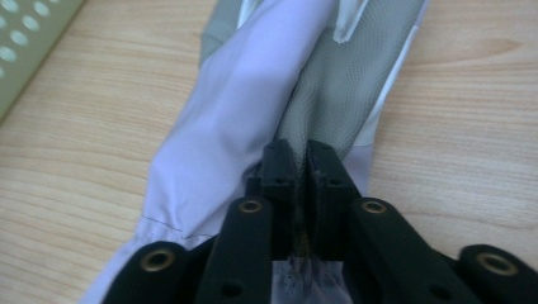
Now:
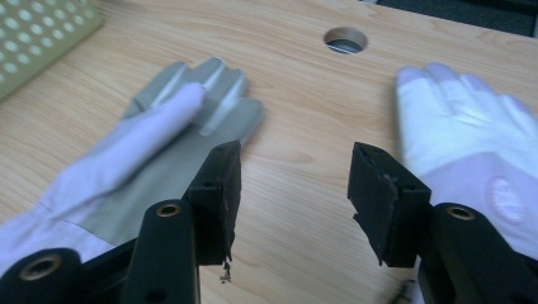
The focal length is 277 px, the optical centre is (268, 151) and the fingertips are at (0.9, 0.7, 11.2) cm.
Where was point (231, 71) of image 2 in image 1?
out of view
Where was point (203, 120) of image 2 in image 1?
[335, 17]
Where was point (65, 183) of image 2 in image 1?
[170, 175]
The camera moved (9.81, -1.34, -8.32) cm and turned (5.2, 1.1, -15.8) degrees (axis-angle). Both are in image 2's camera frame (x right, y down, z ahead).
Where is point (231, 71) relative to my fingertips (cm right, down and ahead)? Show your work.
In image 1: out of view, so can't triangulate
Depth by eye ≈ 26.6 cm
Right of the camera = (x − centre x) × depth / focal length = (231 − 268) × 26.6 / 277 = -3.6 cm
Down from the camera = (y − centre y) × depth / focal length = (71 − 151) × 26.6 / 277 = -7.7 cm
Offset = (right, down, depth) − fingertips = (-3.6, -7.7, 26.6) − (0.9, 0.7, 11.2) = (-4.5, -8.4, 15.4) cm
Between the fingers? no
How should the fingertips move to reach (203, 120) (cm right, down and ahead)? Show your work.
In image 1: (335, 17)
Lens distortion: small
Without the rotation = (335, 17) rotated by (-5.2, -1.1, 15.8) degrees = (356, 68)
Shift in x = 356 − 203 = 153 px
Pixels from centre = 356 − 268 = 88 px
Depth = (focal length × move right − pixels from centre × move ahead) / shift = (277 × 9.81 − 88 × (-8.32)) / 153 = (2717.37 − (-732.16)) / 153 = 3449.53 / 153 = 22.5 cm
Right of the camera = (x − centre x) × depth / focal length = (203 − 268) × 22.5 / 277 = -5.3 cm
Down from the camera = (y − centre y) × depth / focal length = (120 − 151) × 22.5 / 277 = -2.5 cm
Offset = (right, down, depth) − fingertips = (-5.3, -2.5, 22.5) − (0.9, 0.7, 11.2) = (-6.2, -3.2, 11.3) cm
Between the fingers? no
